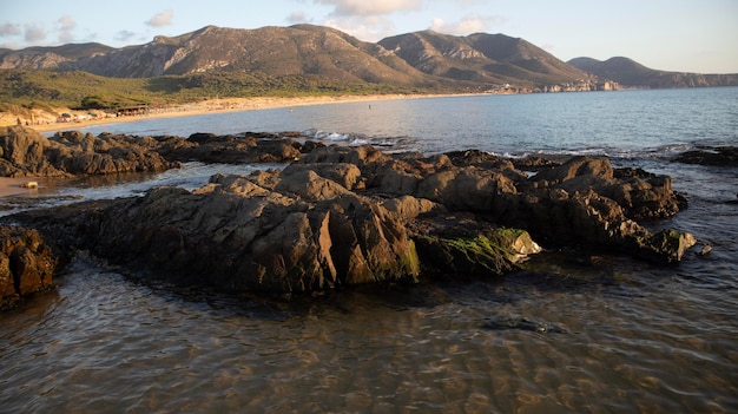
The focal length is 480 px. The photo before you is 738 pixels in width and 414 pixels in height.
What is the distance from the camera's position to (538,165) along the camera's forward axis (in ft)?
106

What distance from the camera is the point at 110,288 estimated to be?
42.8ft

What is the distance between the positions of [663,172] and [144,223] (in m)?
29.8

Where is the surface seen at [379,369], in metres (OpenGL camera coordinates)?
(0.18, -2.95, -8.68)

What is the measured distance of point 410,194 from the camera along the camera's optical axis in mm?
19781

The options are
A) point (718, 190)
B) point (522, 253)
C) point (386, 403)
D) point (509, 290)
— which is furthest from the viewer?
point (718, 190)

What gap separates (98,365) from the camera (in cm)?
909

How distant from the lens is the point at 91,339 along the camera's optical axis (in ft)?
33.3

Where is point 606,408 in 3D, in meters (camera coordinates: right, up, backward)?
(3.72, -3.16, -7.50)

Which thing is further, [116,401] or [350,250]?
[350,250]

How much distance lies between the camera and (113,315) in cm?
1127

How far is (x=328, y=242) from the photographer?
42.5 feet

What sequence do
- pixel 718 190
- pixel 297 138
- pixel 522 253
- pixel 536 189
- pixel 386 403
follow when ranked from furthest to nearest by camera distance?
pixel 297 138 > pixel 718 190 > pixel 536 189 > pixel 522 253 > pixel 386 403

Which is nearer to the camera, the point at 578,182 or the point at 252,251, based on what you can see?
the point at 252,251

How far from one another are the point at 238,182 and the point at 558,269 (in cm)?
1090

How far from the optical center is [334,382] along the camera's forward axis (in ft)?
27.3

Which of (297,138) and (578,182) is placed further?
(297,138)

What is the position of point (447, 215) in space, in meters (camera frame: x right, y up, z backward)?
(2.83, -0.30, -17.30)

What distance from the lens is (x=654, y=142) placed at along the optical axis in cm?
4650

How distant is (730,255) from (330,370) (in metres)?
12.8

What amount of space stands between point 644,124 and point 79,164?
6623 cm

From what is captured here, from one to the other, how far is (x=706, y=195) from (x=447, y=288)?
1766 centimetres

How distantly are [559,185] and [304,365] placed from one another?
1516cm
